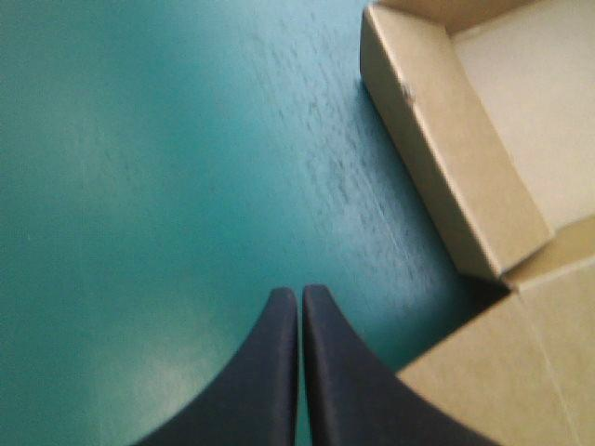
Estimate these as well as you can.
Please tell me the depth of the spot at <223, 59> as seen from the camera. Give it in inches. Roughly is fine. 15 in
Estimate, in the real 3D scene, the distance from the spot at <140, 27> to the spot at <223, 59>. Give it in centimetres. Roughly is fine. 8 cm
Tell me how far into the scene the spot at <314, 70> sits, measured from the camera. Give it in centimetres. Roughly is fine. 37 cm
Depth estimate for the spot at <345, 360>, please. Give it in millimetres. 81 mm
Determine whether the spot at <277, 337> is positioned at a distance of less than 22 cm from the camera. yes
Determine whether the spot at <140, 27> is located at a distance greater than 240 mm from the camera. yes
